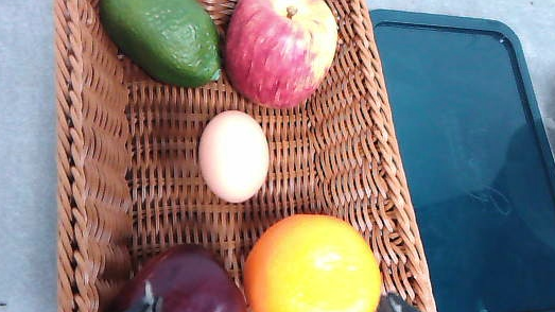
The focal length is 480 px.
Measured across, the egg @ [233, 154] comes to 4.3 centimeters.
The camera depth at the egg @ [233, 154] is 28.8 centimeters.
